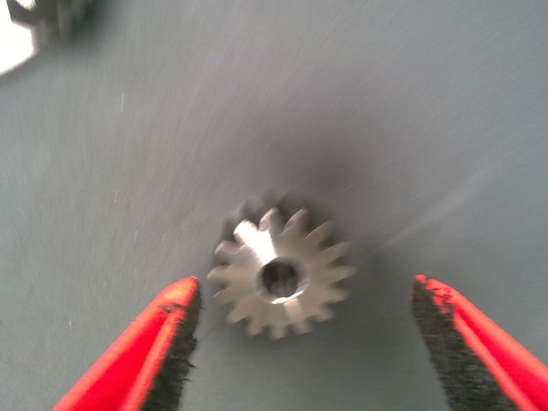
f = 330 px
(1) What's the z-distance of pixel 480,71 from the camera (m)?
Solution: The depth is 0.14 m.
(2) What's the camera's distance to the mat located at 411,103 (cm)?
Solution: About 14 cm from the camera.
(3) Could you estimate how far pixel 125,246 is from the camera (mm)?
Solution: 144 mm from the camera.
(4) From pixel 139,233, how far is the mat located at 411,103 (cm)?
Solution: I'd say 13 cm.
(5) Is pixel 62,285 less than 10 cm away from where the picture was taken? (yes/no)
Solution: no
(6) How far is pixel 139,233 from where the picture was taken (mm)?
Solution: Maybe 143 mm.
